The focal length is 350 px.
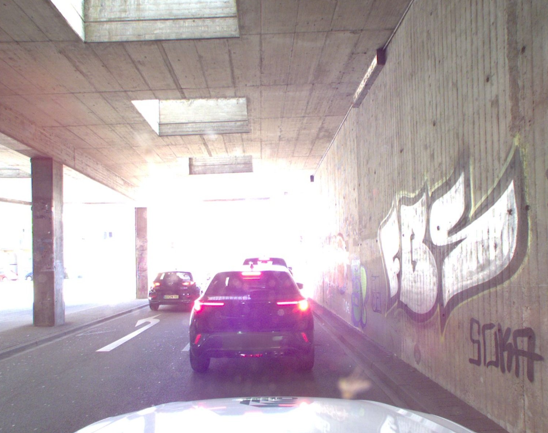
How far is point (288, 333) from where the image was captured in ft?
15.3

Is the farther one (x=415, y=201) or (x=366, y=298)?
(x=366, y=298)

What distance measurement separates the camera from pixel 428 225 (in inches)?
174

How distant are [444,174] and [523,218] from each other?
4.51 feet

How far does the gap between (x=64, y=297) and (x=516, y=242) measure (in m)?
9.41

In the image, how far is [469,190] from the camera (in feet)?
11.6

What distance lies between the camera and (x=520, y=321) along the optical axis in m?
2.78

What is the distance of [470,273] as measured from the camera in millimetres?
3505

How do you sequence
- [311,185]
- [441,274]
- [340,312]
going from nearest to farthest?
[441,274], [340,312], [311,185]

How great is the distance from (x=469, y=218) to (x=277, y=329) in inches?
105

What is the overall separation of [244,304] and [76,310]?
10.1 meters

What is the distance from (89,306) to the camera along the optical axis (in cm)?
1319

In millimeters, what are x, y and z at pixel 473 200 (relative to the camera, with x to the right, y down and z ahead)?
(1923, -134, 3523)

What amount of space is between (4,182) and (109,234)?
40.4 m

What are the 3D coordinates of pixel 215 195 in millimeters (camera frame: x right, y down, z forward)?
(-2781, -893, 16779)

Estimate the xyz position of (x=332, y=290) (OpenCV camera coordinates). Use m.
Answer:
(1.72, 2.21, 10.35)

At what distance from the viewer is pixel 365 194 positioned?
7.02 metres

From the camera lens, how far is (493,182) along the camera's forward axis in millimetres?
3230

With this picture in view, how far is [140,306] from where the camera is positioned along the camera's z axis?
12.4m

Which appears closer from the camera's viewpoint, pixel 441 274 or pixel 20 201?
pixel 441 274

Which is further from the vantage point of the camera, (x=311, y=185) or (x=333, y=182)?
(x=311, y=185)

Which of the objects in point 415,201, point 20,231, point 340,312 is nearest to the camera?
point 415,201

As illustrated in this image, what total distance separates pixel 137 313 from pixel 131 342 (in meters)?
4.65
